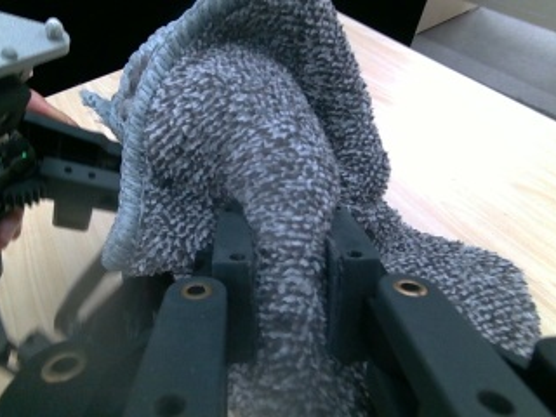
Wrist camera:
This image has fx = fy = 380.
1. does the camera sit more than 12 centimeters from the point at <275, 134>
Return a boolean.
False
2. distance from the point at <0, 240> to the cloth at pixel <270, 131>? Round it.
14 centimeters.
3. How far is the cloth at pixel <270, 131> from where the picture was taken? Round it.
9 centimeters.
